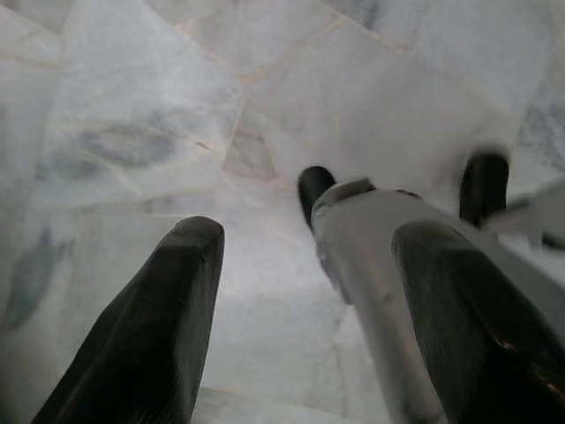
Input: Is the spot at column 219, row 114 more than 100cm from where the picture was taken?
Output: nope
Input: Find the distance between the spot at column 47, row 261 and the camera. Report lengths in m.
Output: That's 0.651m.
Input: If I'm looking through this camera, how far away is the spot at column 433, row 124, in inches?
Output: Looks like 24.3in.
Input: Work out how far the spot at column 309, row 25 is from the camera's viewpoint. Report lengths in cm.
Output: Roughly 58.9cm.
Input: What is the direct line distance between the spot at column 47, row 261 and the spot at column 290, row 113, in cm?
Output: Around 51.3cm.
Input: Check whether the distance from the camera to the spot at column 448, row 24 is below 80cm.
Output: yep
